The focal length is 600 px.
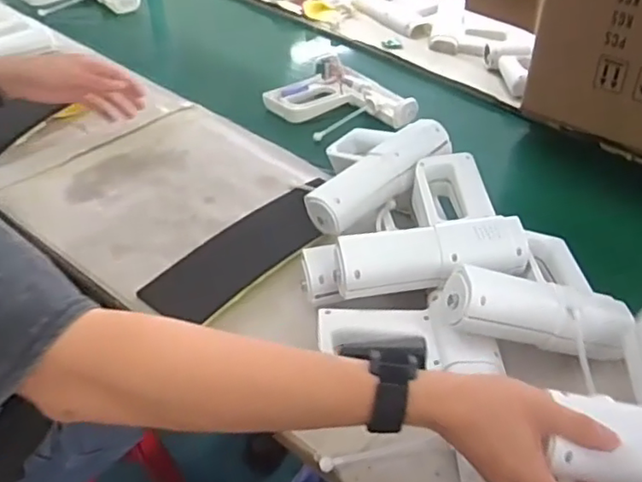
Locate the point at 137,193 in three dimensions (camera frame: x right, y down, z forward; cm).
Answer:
(-24.0, -6.6, 88.6)

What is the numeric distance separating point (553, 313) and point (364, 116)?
1.855ft

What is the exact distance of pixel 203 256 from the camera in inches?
34.43

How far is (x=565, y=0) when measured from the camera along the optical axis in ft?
2.74

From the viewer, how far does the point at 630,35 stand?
78.8cm

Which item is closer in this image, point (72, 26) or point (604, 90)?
point (604, 90)

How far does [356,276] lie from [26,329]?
0.974 feet

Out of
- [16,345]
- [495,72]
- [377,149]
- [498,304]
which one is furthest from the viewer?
[495,72]

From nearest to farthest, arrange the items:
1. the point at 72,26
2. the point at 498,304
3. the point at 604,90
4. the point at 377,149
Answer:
1. the point at 498,304
2. the point at 377,149
3. the point at 604,90
4. the point at 72,26

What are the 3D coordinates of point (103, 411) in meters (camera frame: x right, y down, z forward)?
(-0.133, 0.109, 0.420)

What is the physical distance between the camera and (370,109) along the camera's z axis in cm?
102.1

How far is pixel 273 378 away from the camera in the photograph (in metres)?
0.41

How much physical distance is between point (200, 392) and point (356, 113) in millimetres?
695

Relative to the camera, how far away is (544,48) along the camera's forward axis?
89.6cm

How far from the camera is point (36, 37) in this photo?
44.56 inches

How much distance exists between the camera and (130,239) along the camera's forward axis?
0.81 m

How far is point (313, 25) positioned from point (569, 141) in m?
0.61

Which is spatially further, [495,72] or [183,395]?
[495,72]

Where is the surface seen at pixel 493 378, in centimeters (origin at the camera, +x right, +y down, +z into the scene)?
(12.6, 9.9, 41.9)

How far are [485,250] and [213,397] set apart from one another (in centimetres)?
33.5

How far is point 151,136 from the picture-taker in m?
0.97

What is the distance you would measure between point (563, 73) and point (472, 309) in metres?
0.53

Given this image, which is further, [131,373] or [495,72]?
[495,72]
